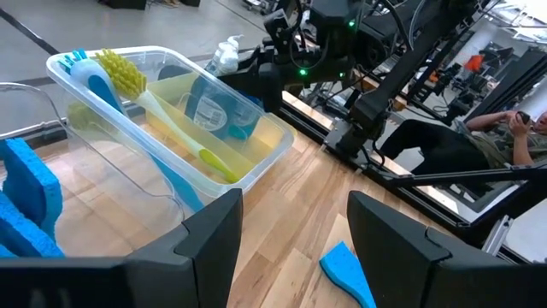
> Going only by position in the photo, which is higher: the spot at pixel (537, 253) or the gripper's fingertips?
The gripper's fingertips
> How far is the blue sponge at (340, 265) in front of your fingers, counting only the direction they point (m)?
0.245 metres
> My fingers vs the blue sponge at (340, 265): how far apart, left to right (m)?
Right 0.089 metres
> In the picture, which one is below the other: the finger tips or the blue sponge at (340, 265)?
The blue sponge at (340, 265)
